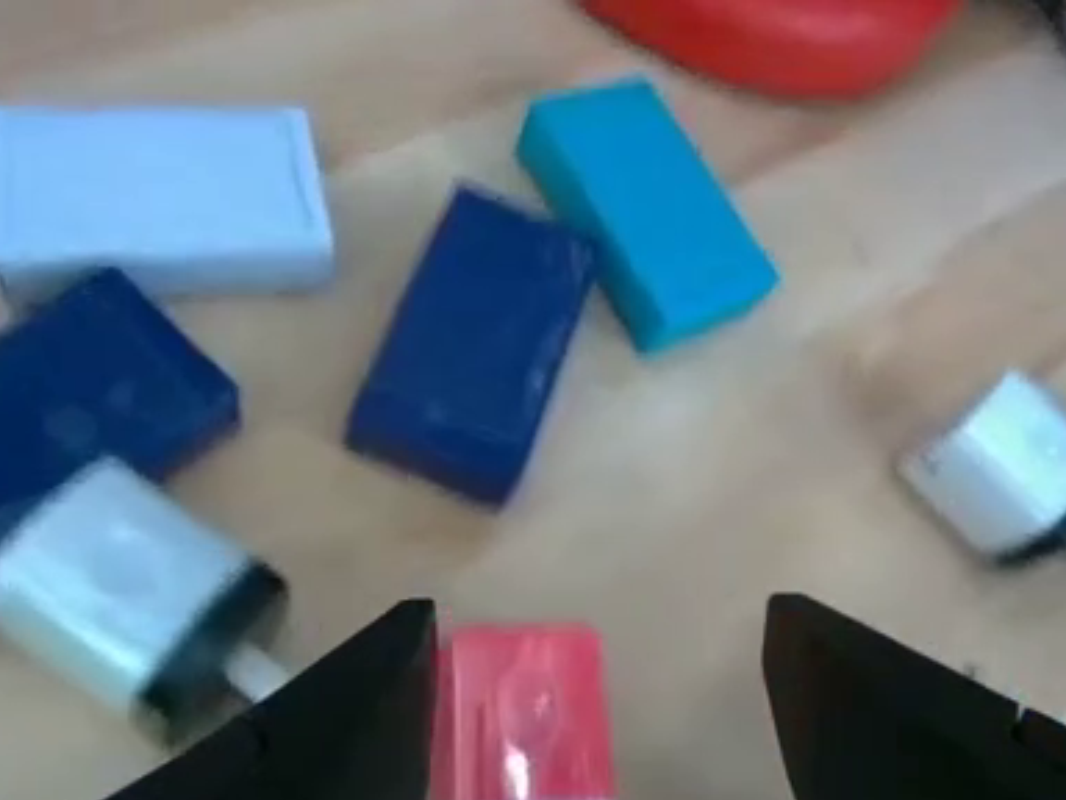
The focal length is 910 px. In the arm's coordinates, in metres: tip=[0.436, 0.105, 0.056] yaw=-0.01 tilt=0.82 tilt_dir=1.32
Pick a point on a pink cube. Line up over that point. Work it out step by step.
Pink cube: pixel (520, 748)
Where the gripper would land: (550, 706)
Error right in the image ≈ -0.005 m
Error up in the image ≈ -0.006 m
Image right, in the arm's axes = (cos(yaw), sin(yaw)) = (cos(-0.01), sin(-0.01)) = (1.000, -0.010)
Image up, in the arm's axes = (-sin(yaw), cos(yaw)) = (0.010, 1.000)
Move = error right × image right + error up × image up = -0.005 × (1.000, -0.010) + (-0.006) × (0.010, 1.000) = (-0.005, -0.006) m
New position = tip + move = (0.436, 0.105) + (-0.005, -0.006) = (0.431, 0.099) m
Length of the move = √((-0.005)² + (-0.006)²) = 0.008 m
Lined up before the move (within 0.02 m)? 0.008 < 0.02, so yes
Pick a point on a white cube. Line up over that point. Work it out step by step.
White cube: pixel (129, 601)
Where the gripper would land: (550, 706)
Error right in the image ≈ -0.063 m
Error up in the image ≈ 0.011 m
Image right, in the arm's axes = (cos(yaw), sin(yaw)) = (cos(-0.01), sin(-0.01)) = (1.000, -0.010)
Image up, in the arm's axes = (-sin(yaw), cos(yaw)) = (0.010, 1.000)
Move = error right × image right + error up × image up = -0.063 × (1.000, -0.010) + 0.011 × (0.010, 1.000) = (-0.063, 0.012) m
New position = tip + move = (0.436, 0.105) + (-0.063, 0.012) = (0.373, 0.117) m
Length of the move = √((-0.063)² + 0.012²) = 0.064 m
Lined up before the move (within 0.02 m)? 0.064 ≥ 0.02, so no
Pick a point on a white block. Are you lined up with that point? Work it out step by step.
White block: pixel (154, 193)
Where the gripper would land: (550, 706)
Error right in the image ≈ -0.075 m
Error up in the image ≈ 0.093 m
Image right, in the arm's axes = (cos(yaw), sin(yaw)) = (cos(-0.01), sin(-0.01)) = (1.000, -0.010)
Image up, in the arm's axes = (-sin(yaw), cos(yaw)) = (0.010, 1.000)
Move = error right × image right + error up × image up = -0.075 × (1.000, -0.010) + 0.093 × (0.010, 1.000) = (-0.074, 0.094) m
New position = tip + move = (0.436, 0.105) + (-0.074, 0.094) = (0.362, 0.199) m
Length of the move = √((-0.074)² + 0.094²) = 0.120 m
Lined up (within 0.02 m)? 0.120 ≥ 0.02, so no
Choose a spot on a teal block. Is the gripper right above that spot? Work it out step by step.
Teal block: pixel (645, 170)
Where the gripper would land: (550, 706)
Error right in the image ≈ 0.025 m
Error up in the image ≈ 0.123 m
Image right, in the arm's axes = (cos(yaw), sin(yaw)) = (cos(-0.01), sin(-0.01)) = (1.000, -0.010)
Image up, in the arm's axes = (-sin(yaw), cos(yaw)) = (0.010, 1.000)
Move = error right × image right + error up × image up = 0.025 × (1.000, -0.010) + 0.123 × (0.010, 1.000) = (0.026, 0.123) m
New position = tip + move = (0.436, 0.105) + (0.026, 0.123) = (0.462, 0.228) m
Length of the move = √(0.026² + 0.123²) = 0.126 m
Lined up (within 0.02 m)? 0.126 ≥ 0.02, so no
